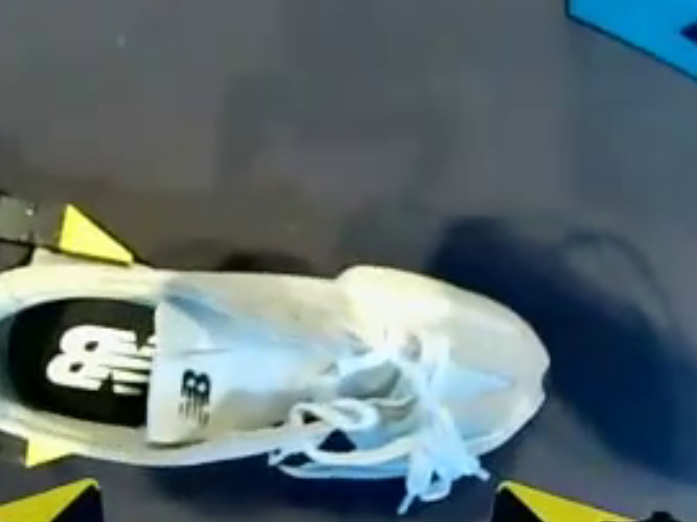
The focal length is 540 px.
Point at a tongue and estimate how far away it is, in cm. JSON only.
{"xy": [225, 375], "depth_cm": 19.4}
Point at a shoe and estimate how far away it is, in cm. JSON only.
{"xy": [375, 370], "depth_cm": 21.0}
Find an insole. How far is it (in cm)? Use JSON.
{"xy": [76, 355], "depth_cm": 23.2}
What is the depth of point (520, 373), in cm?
25.2
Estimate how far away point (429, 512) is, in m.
0.306
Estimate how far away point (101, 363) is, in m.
0.236
